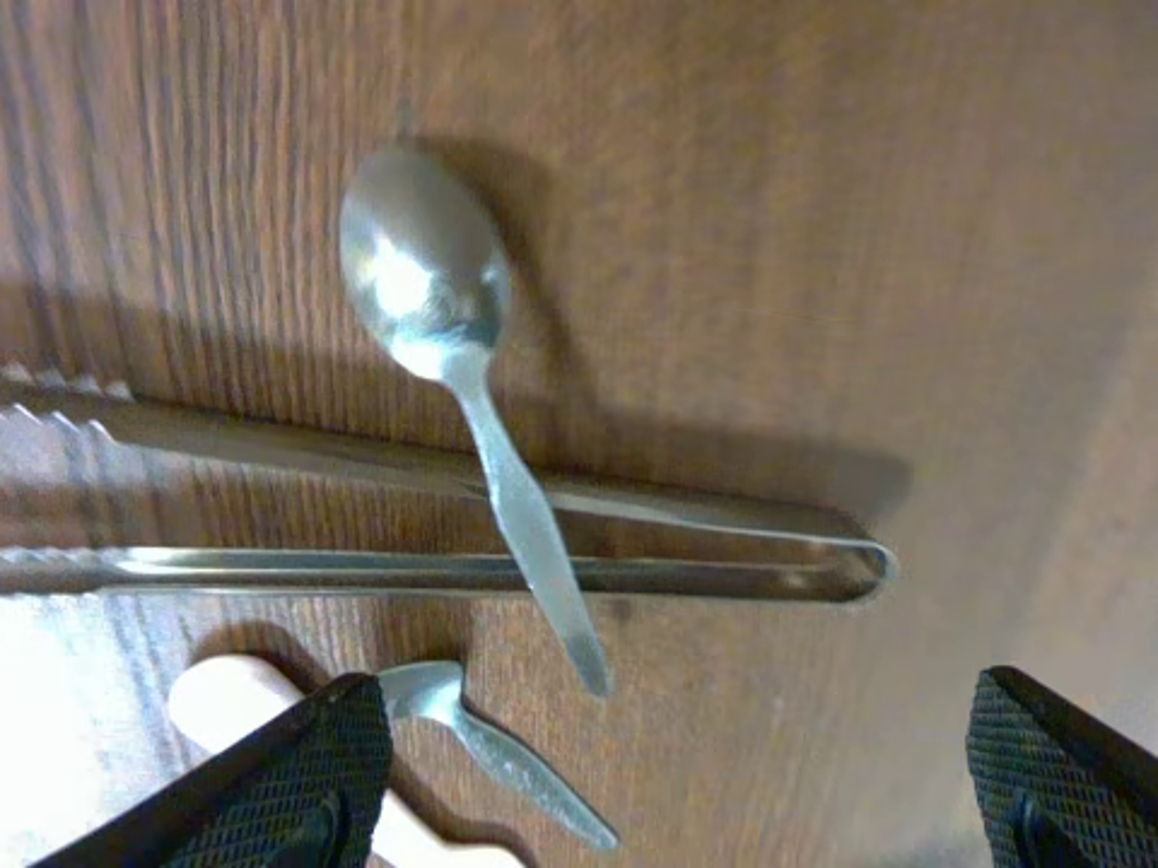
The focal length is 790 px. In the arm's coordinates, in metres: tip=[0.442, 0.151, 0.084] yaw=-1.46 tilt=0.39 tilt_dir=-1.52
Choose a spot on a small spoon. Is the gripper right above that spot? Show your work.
Small spoon: pixel (423, 254)
Going straight down, the gripper lands at: (521, 404)
Error right in the picture ≈ -0.016 m
Error up in the picture ≈ 0.037 m
Picture right, in the arm's axes = (cos(yaw), sin(yaw)) = (cos(-1.46), sin(-1.46)) = (0.111, -0.994)
Picture up, in the arm's axes = (-sin(yaw), cos(yaw)) = (0.994, 0.111)
Move = error right × picture right + error up × picture up = -0.016 × (0.111, -0.994) + 0.037 × (0.994, 0.111) = (0.035, 0.020) m
New position = tip + move = (0.442, 0.151) + (0.035, 0.020) = (0.477, 0.171) m
Length of the move = √(0.035² + 0.020²) = 0.040 m
Lined up (within 0.02 m)? 0.040 ≥ 0.02, so no
